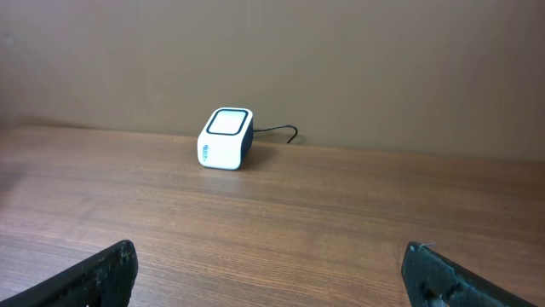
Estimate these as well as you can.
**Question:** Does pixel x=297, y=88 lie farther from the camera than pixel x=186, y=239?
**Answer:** yes

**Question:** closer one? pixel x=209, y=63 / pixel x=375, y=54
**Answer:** pixel x=375, y=54

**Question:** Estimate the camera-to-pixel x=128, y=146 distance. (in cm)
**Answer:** roughly 64.7 cm

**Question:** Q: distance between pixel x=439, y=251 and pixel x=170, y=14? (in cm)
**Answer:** roughly 64.3 cm

